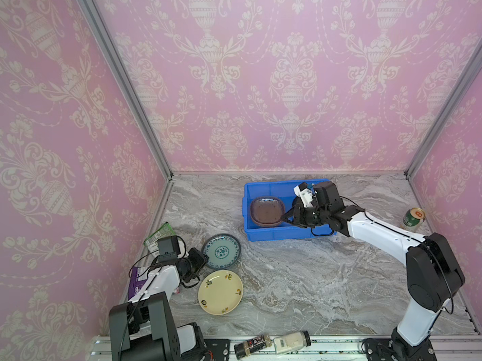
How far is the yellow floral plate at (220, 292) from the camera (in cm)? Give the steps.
Opposite edges: (198, 292), (243, 292)
Actual size ≈ 15.4 cm
Size in the image = 243 − 198 = 45 px
Focal length ≈ 250 px
Distance from the camera = focal length × actual size / size in the image = 250 × 15.4 / 45 = 85.6 cm
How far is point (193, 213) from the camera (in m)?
1.094
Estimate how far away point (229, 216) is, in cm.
107.4
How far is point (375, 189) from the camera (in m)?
1.180
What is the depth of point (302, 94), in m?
0.959
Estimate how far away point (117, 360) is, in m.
0.395
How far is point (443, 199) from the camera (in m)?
1.039
